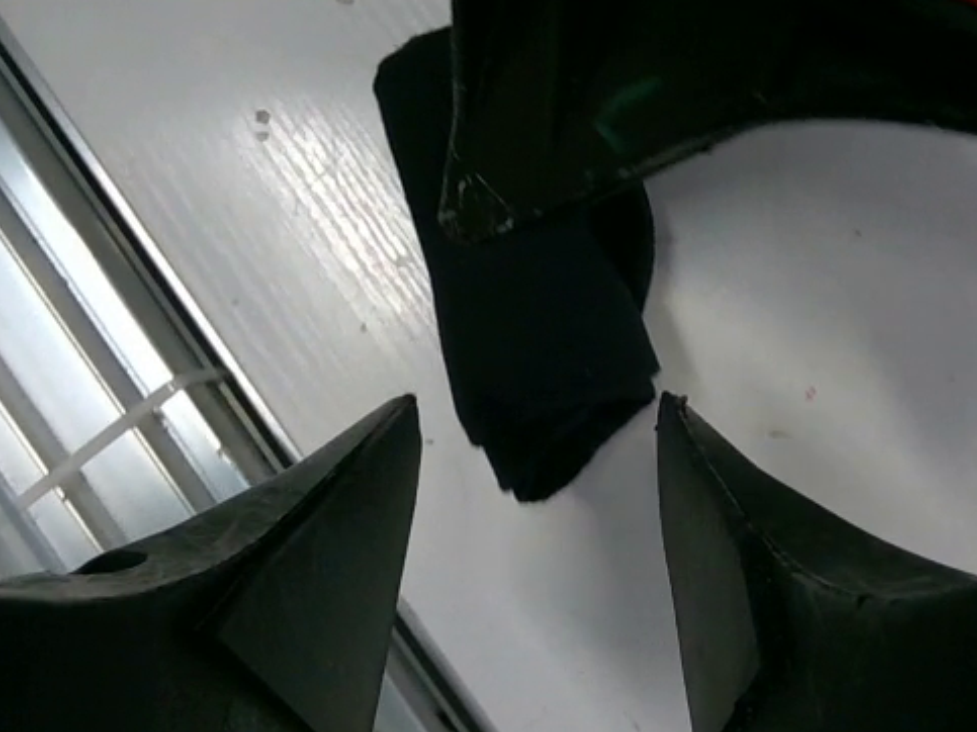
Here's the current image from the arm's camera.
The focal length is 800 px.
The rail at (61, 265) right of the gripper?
No
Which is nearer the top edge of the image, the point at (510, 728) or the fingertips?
The fingertips
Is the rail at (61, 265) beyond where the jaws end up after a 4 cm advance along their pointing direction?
Yes
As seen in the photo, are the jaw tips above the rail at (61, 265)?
No
